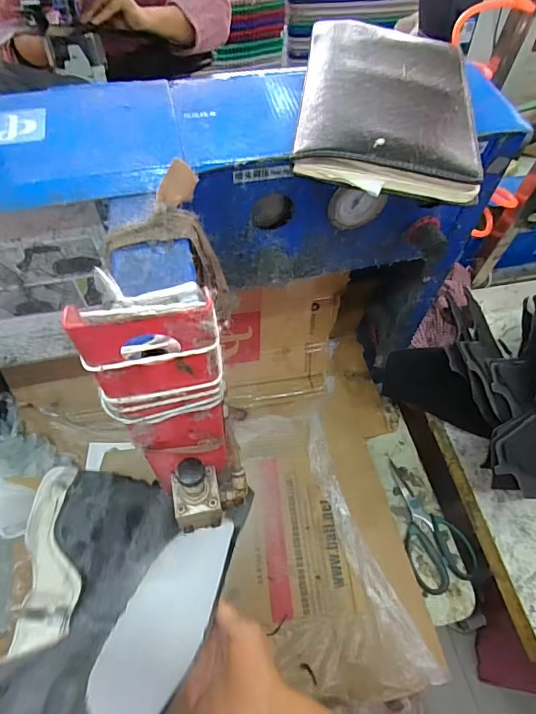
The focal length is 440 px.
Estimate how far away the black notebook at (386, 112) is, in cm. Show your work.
Edges: (291, 150), (479, 149)
Physical size ≈ 15.9 cm
Size in the image = √((479 − 291)² + (150 − 149)²) = 188 px
Distance from the camera = focal length × physical size ÷ size in the image = 440 × 15.9 ÷ 188 = 37.2 cm
